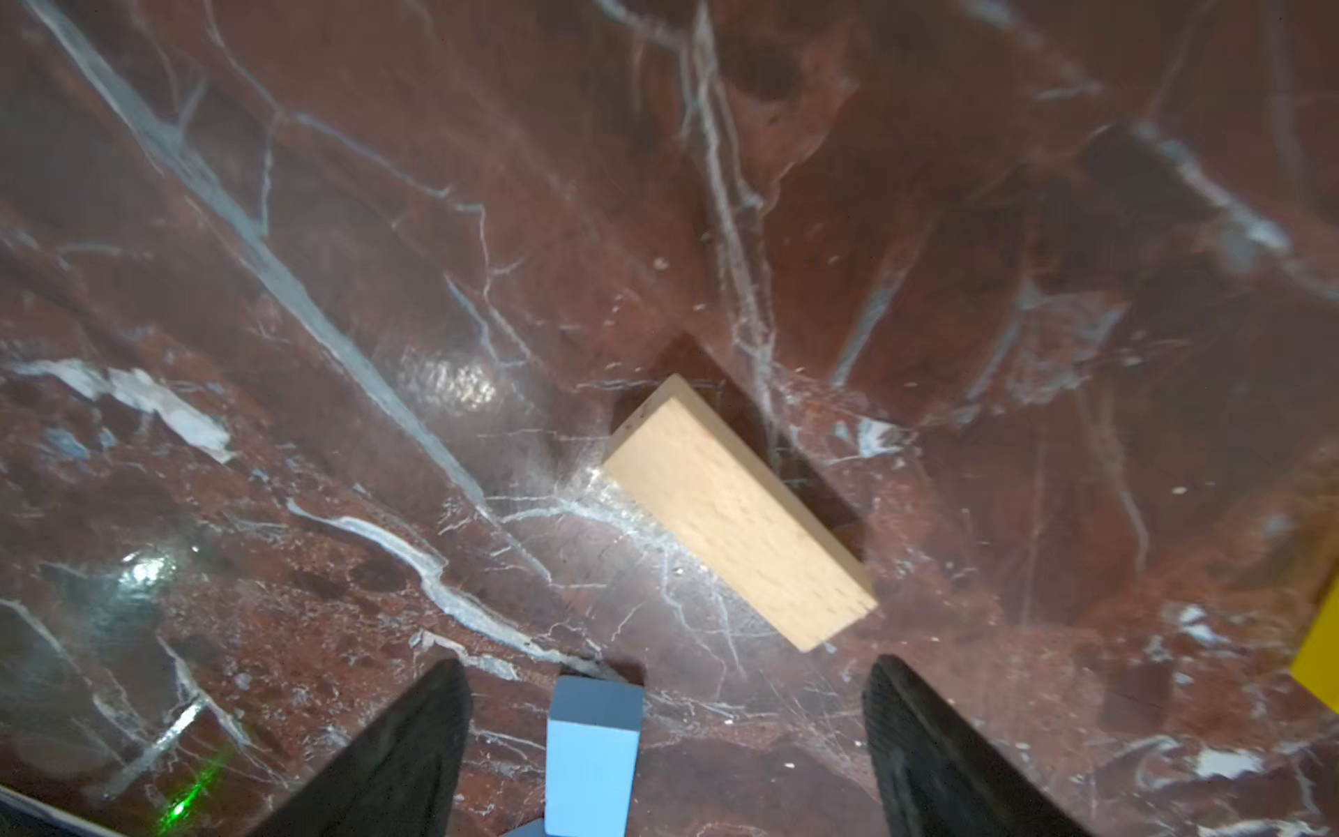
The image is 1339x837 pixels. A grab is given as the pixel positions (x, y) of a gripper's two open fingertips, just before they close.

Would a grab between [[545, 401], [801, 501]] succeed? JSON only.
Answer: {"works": false, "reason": "finger_hits_object"}

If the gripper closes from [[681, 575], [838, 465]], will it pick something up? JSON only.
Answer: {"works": true}

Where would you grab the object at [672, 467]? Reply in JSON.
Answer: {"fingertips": [[679, 563], [815, 453]]}

